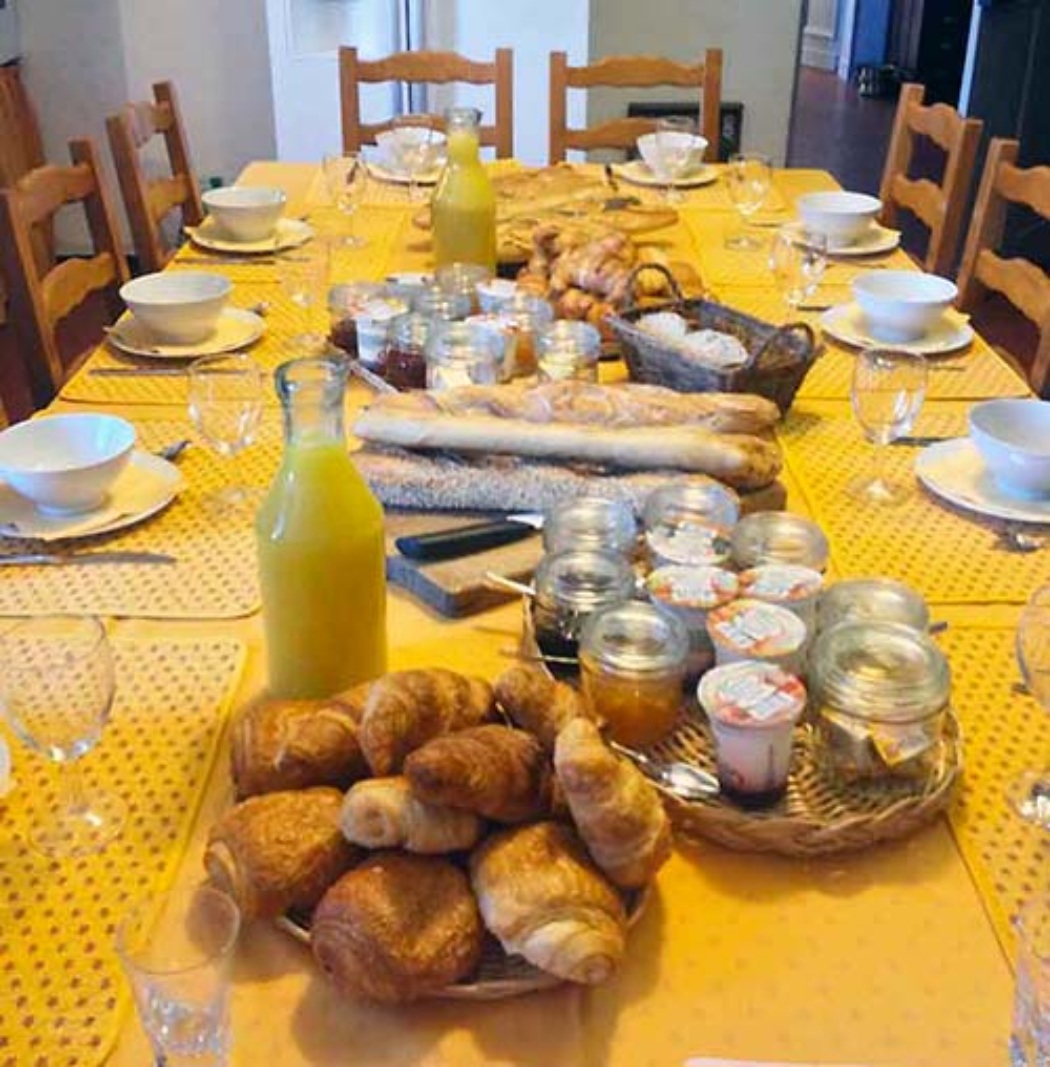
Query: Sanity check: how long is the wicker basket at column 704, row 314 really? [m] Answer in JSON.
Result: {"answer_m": 0.22}
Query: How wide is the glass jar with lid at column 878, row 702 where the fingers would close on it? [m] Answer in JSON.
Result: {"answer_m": 0.10}
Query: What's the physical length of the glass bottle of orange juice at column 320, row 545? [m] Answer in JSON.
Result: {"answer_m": 0.26}
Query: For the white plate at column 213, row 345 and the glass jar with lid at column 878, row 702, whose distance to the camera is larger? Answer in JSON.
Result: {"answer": "white plate"}
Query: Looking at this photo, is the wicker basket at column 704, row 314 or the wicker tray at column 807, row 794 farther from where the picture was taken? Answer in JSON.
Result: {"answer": "wicker basket"}
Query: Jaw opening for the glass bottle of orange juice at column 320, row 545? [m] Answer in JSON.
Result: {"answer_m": 0.09}
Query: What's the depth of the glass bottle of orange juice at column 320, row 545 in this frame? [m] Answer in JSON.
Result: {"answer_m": 1.56}
